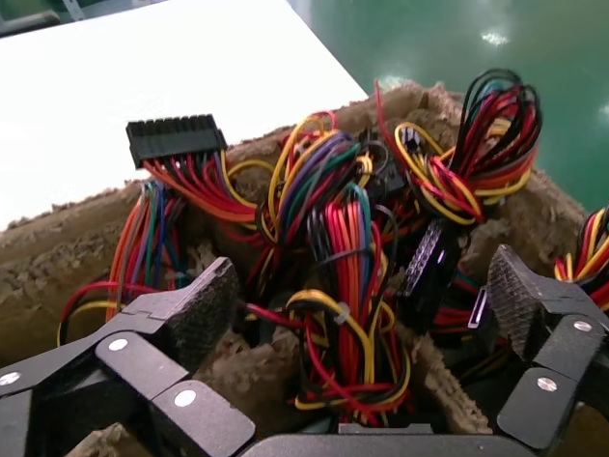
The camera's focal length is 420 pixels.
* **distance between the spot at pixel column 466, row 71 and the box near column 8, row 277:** 1757 millimetres
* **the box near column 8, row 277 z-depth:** 198 millimetres
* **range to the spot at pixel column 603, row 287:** 139 millimetres
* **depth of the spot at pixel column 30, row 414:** 78 millimetres
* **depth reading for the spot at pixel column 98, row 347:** 97 millimetres
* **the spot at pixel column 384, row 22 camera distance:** 1888 millimetres
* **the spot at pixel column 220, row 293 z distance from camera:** 136 millimetres
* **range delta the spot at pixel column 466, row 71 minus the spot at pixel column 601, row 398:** 1544 millimetres
